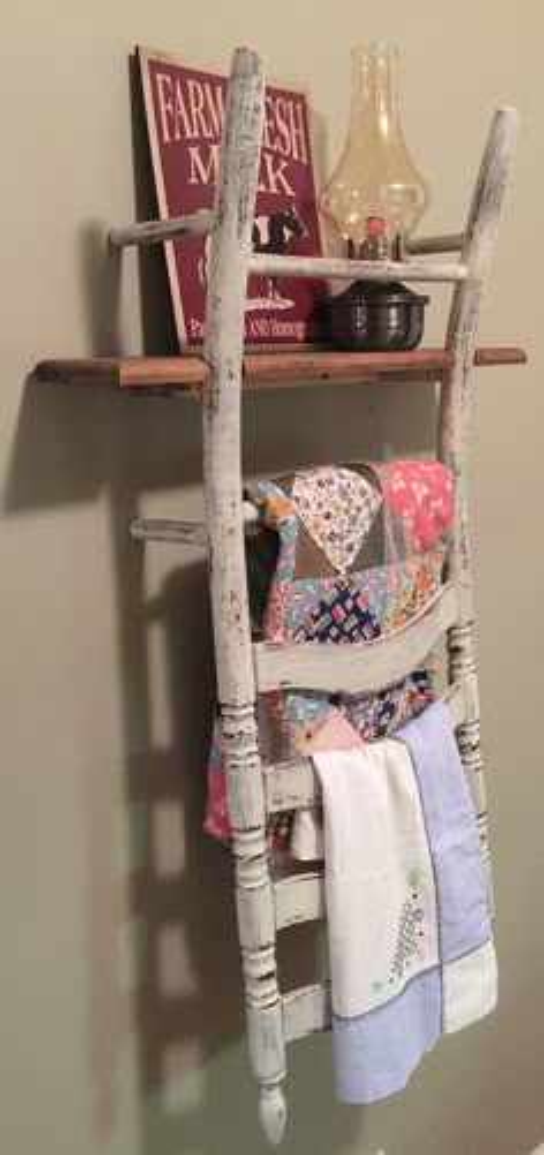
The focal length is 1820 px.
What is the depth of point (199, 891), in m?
1.90
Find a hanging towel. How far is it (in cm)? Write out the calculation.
Location: (402, 907)
Endpoints: (393, 1091), (411, 722)
Size in pixels = sqrt((411 - 393)**2 + (1091 - 722)**2) = 369 px
Real size ~ 37.3 cm
Depth = focal length * real size / size in pixels = 1820 * 37.3 / 369 = 184.0 cm
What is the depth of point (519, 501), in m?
2.28
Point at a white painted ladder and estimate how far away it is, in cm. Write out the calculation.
Location: (231, 575)
Endpoints: (259, 58), (277, 1137)
Size in pixels = sqrt((277 - 259)**2 + (1137 - 58)**2) = 1079 px
Real size ~ 103.2 cm
Depth = focal length * real size / size in pixels = 1820 * 103.2 / 1079 = 174.1 cm
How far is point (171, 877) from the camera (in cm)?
187.3
